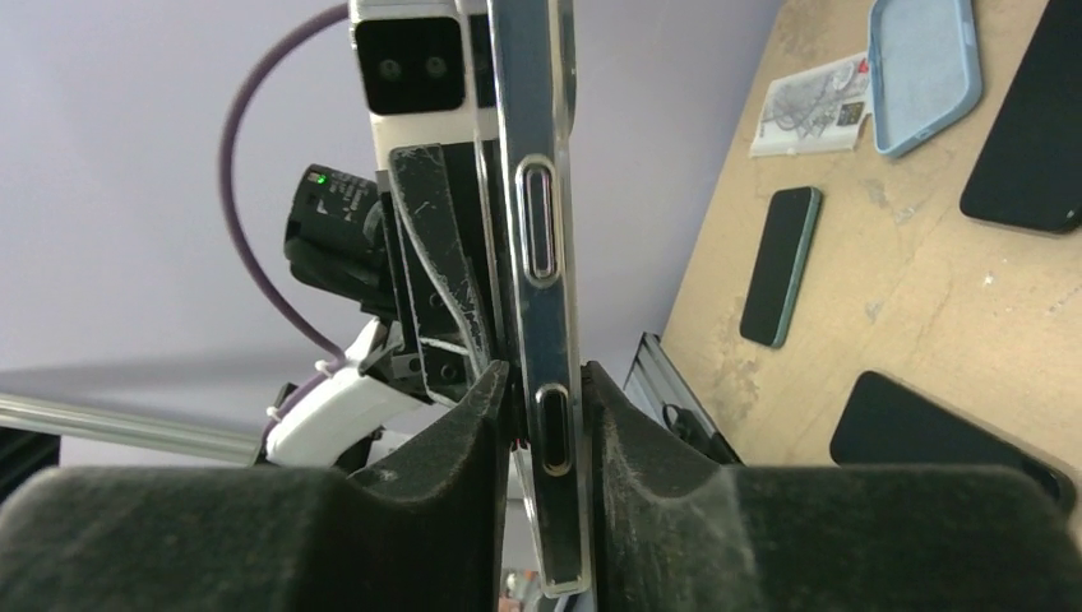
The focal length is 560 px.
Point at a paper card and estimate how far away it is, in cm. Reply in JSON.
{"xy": [817, 107], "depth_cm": 50.5}
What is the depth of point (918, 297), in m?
0.358
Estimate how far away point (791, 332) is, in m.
0.480
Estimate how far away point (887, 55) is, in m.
0.427
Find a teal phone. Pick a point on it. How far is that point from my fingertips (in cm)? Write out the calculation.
Where the fingertips would meet: at (545, 371), depth ~ 15.0 cm
Teal phone: at (782, 267), depth ~ 49.8 cm
Ahead = object depth - fingertip depth = 49.8 - 15.0 = 34.8 cm
Right of the fingertips ~ 21.0 cm
Down from the fingertips ~ -5.9 cm
Distance = sqrt(ahead**2 + right**2 + down**2) = sqrt(34.8**2 + 21.0**2 + (-5.9)**2) = 41.1 cm
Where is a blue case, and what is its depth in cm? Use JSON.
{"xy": [921, 70], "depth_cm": 38.8}
